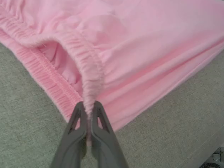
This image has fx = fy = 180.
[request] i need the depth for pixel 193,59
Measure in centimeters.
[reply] 20.6
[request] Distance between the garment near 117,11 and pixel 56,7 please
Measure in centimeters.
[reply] 6.7
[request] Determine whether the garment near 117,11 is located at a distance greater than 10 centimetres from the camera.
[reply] Yes
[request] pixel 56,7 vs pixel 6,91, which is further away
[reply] pixel 56,7
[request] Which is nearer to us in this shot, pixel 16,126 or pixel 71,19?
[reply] pixel 16,126
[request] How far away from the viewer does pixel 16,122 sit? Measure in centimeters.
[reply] 12.5
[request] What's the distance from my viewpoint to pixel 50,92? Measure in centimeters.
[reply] 13.2
